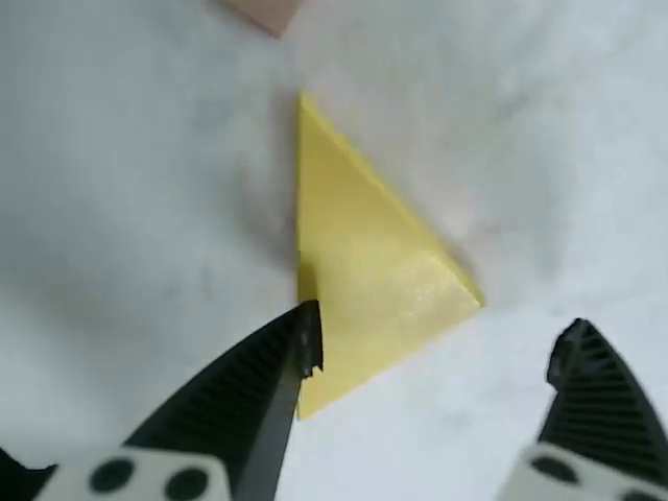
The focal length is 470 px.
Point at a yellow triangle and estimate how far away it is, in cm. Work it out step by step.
Location: (415, 284)
Edge pixels: (300, 257), (449, 256)
Apparent size = √((449 - 300)² + (257 - 256)²) = 149 px
True size ≈ 3.9 cm
Depth = focal length · true size / apparent size = 470 · 3.9 / 149 = 12.3 cm
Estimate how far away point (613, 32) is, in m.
0.10
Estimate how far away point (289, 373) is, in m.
0.11
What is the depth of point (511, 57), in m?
0.10
